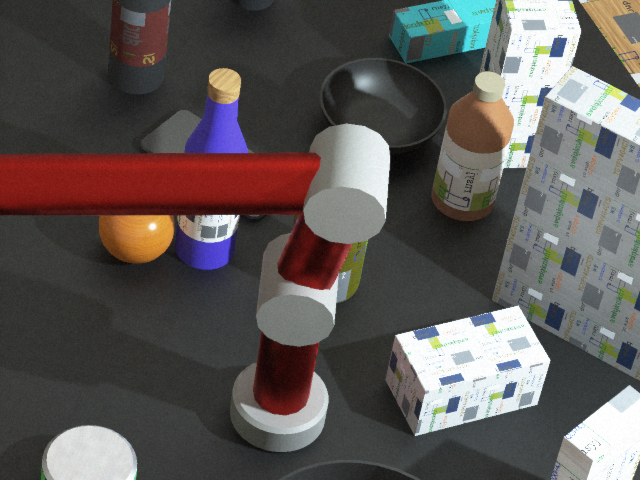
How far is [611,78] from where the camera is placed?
2536mm

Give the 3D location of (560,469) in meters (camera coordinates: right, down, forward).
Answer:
(0.208, 0.199, 1.995)

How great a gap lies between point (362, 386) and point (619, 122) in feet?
1.176

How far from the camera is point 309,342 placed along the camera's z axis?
2.024 m

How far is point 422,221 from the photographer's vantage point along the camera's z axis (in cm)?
235.5

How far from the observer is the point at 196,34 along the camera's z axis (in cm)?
250.5

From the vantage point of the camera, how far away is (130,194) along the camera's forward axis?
75.38 inches

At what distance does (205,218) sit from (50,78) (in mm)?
312

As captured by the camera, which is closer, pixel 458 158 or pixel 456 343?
pixel 456 343

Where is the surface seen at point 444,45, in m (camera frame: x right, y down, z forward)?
(0.136, -0.212, 2.515)

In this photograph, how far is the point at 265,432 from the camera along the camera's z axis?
6.925 ft

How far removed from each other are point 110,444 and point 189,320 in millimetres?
198

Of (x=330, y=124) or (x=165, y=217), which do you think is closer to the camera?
(x=165, y=217)

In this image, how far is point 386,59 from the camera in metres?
2.457

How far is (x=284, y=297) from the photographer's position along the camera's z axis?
1.983 m

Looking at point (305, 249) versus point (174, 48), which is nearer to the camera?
point (305, 249)

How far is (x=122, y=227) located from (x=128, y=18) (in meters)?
0.252

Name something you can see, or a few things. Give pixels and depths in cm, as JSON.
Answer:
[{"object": "bowl", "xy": [385, 101], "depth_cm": 246.2}, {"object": "bottle", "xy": [473, 151], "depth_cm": 228.9}]
